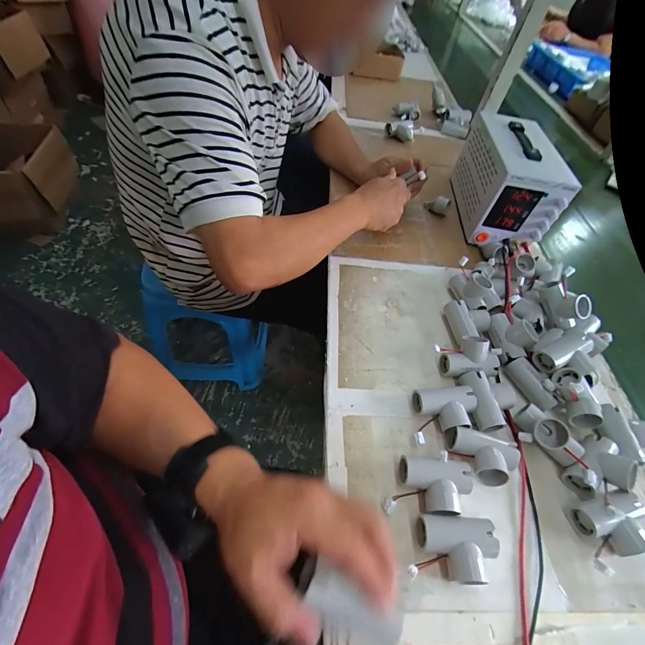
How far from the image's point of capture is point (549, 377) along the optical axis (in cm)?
44.1

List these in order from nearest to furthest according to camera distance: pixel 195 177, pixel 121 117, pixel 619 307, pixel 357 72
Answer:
pixel 195 177, pixel 121 117, pixel 619 307, pixel 357 72

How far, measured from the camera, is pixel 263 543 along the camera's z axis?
0.765ft

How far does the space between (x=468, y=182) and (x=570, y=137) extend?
0.970 metres

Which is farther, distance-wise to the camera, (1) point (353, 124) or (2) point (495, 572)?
(1) point (353, 124)

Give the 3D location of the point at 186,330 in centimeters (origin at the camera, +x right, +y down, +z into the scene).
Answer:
(-54.7, 3.4, 132.0)

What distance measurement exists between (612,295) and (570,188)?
0.584m

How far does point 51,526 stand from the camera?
7.53 inches

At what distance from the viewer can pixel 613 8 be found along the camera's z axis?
5.745 ft

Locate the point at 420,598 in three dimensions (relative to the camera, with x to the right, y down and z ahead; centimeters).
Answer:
(9.3, 26.2, 31.1)

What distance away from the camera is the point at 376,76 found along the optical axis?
118.5 cm

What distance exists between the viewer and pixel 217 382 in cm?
121.4

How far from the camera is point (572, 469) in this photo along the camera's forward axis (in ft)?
1.267

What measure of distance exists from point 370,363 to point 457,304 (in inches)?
6.96

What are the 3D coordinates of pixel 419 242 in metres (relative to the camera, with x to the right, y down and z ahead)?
(0.193, -0.159, 0.651)

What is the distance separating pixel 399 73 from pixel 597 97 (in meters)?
0.692

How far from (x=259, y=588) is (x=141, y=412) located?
179 millimetres

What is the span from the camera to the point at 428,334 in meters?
0.515

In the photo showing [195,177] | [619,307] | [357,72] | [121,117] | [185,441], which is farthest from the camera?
[357,72]

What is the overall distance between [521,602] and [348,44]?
2.789ft

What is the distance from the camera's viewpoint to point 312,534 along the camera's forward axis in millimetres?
236

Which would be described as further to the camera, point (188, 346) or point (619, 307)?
point (188, 346)
